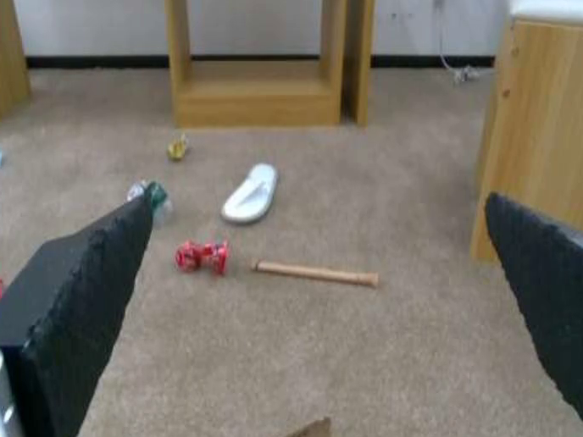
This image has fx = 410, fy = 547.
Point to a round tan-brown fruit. round tan-brown fruit not visible
For this image, determine the depth of pixel (198, 383). No need to be exact. Write numbers in words. sixty-six centimetres
